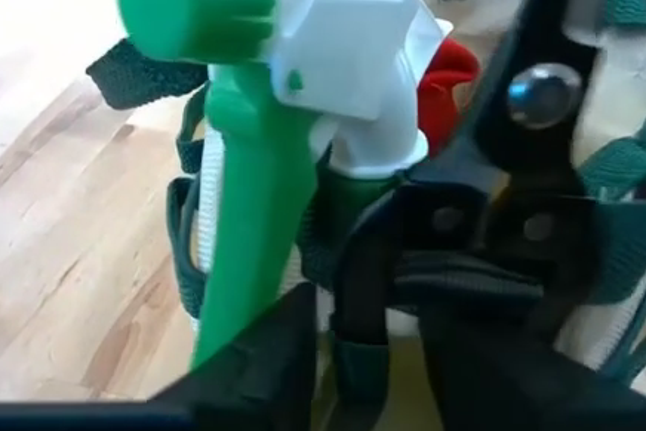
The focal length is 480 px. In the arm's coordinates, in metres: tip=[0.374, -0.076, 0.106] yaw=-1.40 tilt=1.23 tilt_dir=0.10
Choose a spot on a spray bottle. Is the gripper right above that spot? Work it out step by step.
Spray bottle: pixel (237, 172)
Going straight down, the gripper lands at: (371, 303)
Gap right in the picture ~ -0.031 m
Gap up in the picture ~ -0.005 m, after correcting for the viewing angle (in raw pixels, the point is above the landing spot)
Picture right, in the arm's axes = (cos(yaw), sin(yaw)) = (cos(-1.40), sin(-1.40)) = (0.170, -0.985)
Picture up, in the arm's axes = (-sin(yaw), cos(yaw)) = (0.985, 0.170)
Move = gap right * picture right + gap up * picture up = -0.031 * (0.170, -0.985) + (-0.005) * (0.985, 0.170) = (-0.010, 0.030) m
Goal = tip + move = (0.374, -0.076) + (-0.010, 0.030) = (0.364, -0.046) m
Distance to move = sqrt((-0.010)**2 + 0.030**2) = 0.032 m
Lined up (within 0.02 m)? 0.032 >= 0.02, so no
